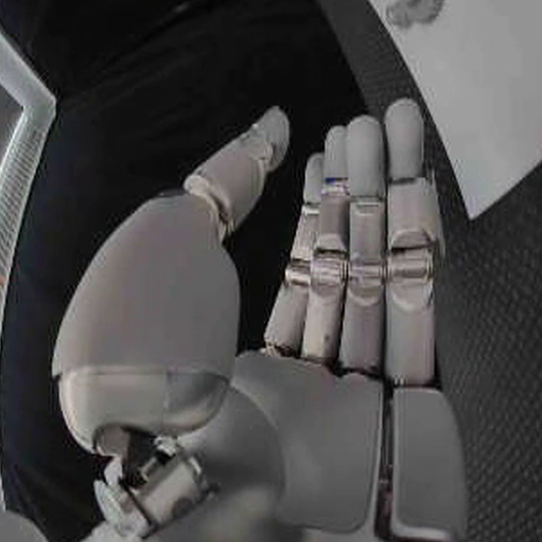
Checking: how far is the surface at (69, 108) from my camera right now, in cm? 106.4 centimeters
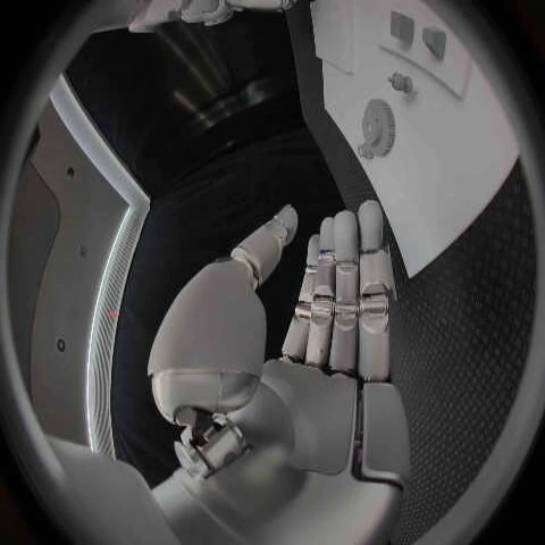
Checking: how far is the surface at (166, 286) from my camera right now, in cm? 93.7 centimeters
